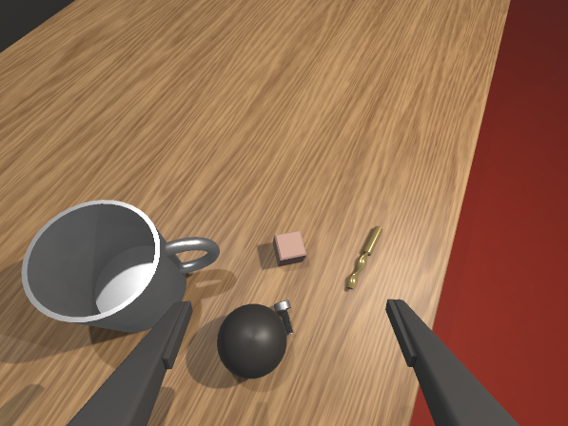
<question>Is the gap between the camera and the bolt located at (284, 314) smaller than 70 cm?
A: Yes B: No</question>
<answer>A</answer>
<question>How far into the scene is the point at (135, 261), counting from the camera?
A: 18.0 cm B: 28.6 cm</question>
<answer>B</answer>
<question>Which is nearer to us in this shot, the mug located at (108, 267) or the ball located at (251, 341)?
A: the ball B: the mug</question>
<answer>A</answer>
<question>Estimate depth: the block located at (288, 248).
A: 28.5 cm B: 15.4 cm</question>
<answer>A</answer>
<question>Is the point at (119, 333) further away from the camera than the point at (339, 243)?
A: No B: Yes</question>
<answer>A</answer>
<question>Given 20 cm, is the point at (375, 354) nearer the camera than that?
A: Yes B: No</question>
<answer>B</answer>
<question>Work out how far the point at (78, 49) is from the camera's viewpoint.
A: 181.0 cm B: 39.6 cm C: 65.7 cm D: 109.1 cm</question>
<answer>B</answer>
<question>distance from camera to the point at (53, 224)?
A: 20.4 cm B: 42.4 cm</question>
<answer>A</answer>
